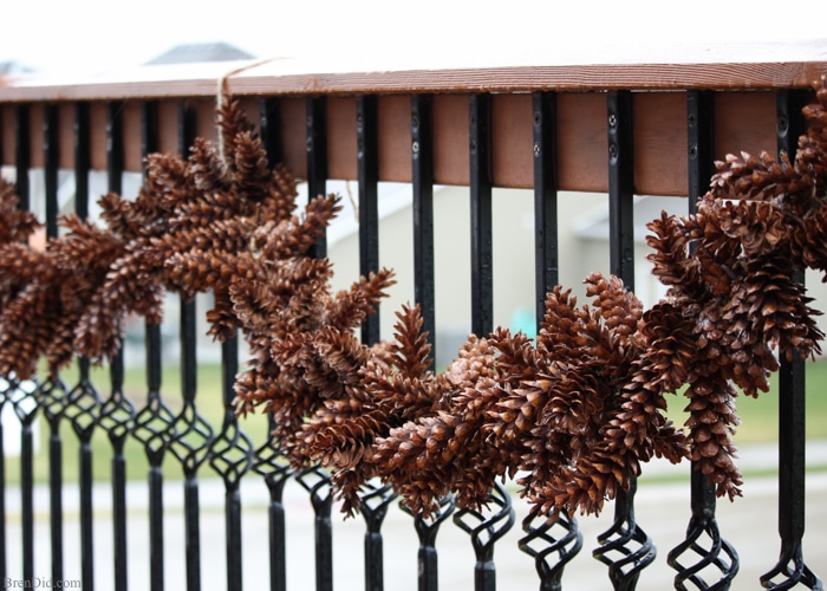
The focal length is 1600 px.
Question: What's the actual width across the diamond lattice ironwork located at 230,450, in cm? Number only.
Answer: 7

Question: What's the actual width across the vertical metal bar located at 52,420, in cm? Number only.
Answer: 2

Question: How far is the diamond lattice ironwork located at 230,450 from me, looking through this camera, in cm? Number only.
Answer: 238

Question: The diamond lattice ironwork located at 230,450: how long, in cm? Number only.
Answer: 12

